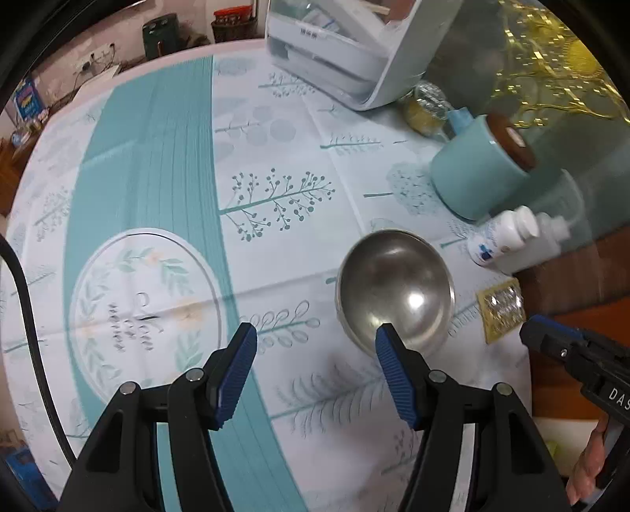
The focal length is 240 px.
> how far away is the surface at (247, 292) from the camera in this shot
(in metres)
0.209m
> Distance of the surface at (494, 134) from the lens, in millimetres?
173mm
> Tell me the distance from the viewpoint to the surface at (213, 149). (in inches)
9.5in
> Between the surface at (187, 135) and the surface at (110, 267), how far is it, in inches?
7.2in
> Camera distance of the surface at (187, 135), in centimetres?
24.1cm
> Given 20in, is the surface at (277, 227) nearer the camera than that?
Yep
